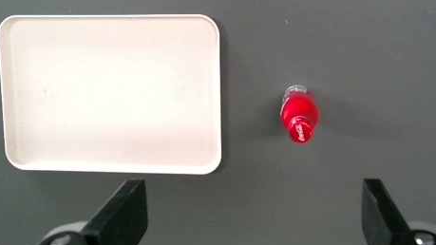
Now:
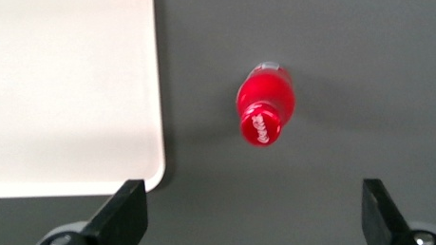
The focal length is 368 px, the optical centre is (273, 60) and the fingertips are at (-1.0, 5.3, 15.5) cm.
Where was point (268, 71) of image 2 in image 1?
[299, 94]
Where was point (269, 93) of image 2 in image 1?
[304, 110]
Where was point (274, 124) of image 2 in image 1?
[308, 130]
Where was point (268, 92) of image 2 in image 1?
[303, 110]
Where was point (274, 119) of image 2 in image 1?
[308, 127]
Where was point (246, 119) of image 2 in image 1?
[291, 127]
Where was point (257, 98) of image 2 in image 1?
[297, 113]
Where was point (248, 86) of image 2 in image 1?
[288, 104]
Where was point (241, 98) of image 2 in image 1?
[285, 112]
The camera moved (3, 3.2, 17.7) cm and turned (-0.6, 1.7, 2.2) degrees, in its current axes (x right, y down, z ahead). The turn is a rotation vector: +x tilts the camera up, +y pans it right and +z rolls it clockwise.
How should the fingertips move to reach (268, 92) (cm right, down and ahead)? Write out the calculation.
Same point in image 1: (303, 110)
Lens distortion: small
With the camera's turn undone = (303, 110) rotated by (0.6, -1.7, -2.2) degrees = (294, 105)
Shift in x = 294 - 268 = 26 px
Pixels from centre = 294 - 273 = 21 px
Depth = (focal length × move right - pixels from centre × move ahead) / shift = (368 × 3 - 21 × 17.7) / 26 = (1104 - 371.7) / 26 = 732.3 / 26 = 28.2 cm
Right of the camera = (x - centre x) × depth / focal length = (268 - 273) × 28.2 / 368 = -0.4 cm
Down from the camera = (y - centre y) × depth / focal length = (92 - 60) × 28.2 / 368 = 2.5 cm
Offset = (right, down, depth) - fingertips = (-0.4, 2.5, 28.2) - (-1.0, 5.3, 15.5) = (0.6, -2.8, 12.7) cm
Would closing now pinch that exact spot? no
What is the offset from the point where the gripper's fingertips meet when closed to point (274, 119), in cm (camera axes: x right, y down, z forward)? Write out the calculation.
Same point in image 1: (308, 127)
Lens distortion: small
With the camera's turn undone = (308, 127) rotated by (0.6, -1.7, -2.2) degrees = (299, 122)
Shift in x = 299 - 274 = 25 px
Pixels from centre = 299 - 273 = 26 px
Depth = (focal length × move right - pixels from centre × move ahead) / shift = (368 × 3 - 26 × 17.7) / 25 = (1104 - 460.2) / 25 = 643.8 / 25 = 25.8 cm
Right of the camera = (x - centre x) × depth / focal length = (274 - 273) × 25.8 / 368 = 0.1 cm
Down from the camera = (y - centre y) × depth / focal length = (119 - 60) × 25.8 / 368 = 4.1 cm
Offset = (right, down, depth) - fingertips = (0.1, 4.1, 25.8) - (-1.0, 5.3, 15.5) = (1.1, -1.2, 10.3) cm
Would closing now pinch that exact spot? no
